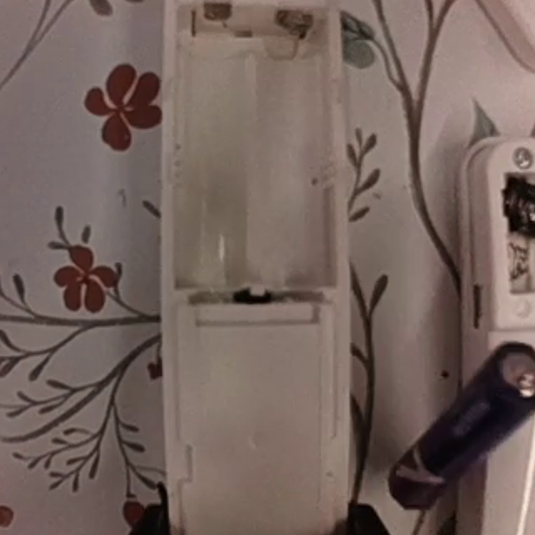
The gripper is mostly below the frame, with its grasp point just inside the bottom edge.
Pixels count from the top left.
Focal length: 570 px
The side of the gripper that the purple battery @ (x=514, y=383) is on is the right.
